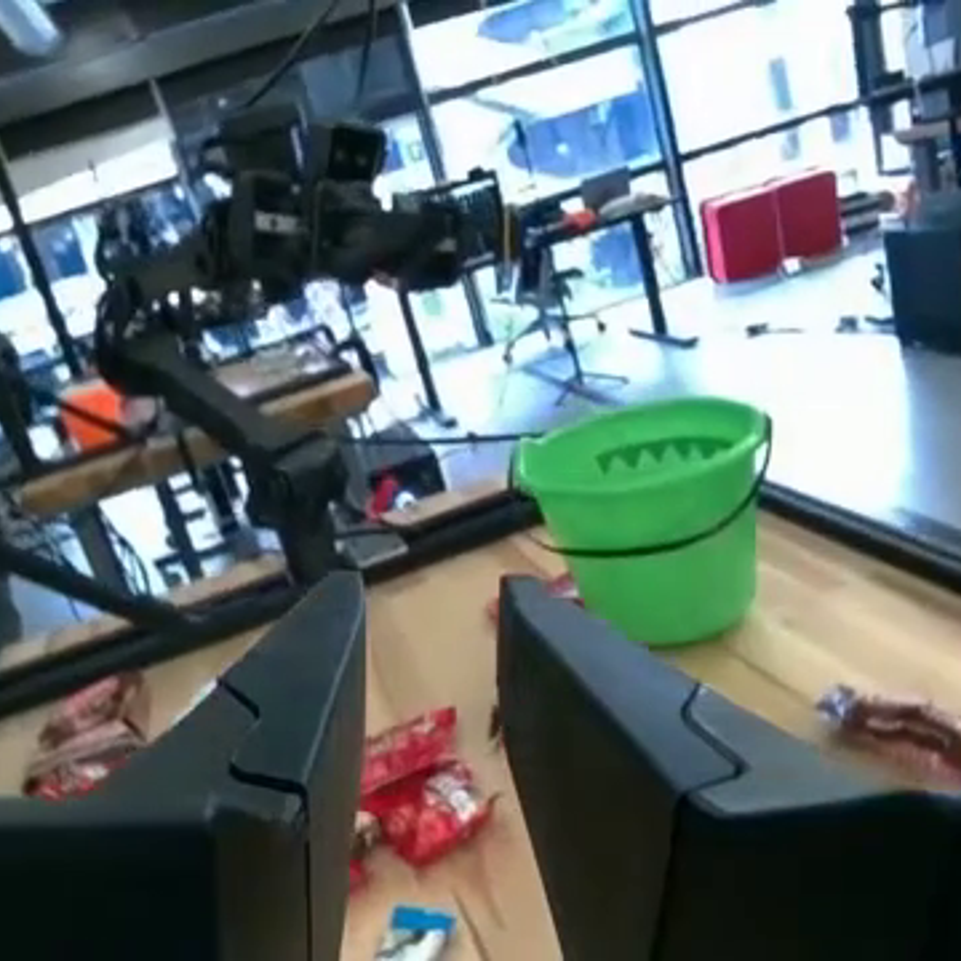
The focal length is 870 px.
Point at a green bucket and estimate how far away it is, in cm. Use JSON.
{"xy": [682, 569], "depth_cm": 53.3}
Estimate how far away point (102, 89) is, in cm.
406.8
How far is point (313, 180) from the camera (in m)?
0.624
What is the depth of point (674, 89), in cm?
470.1
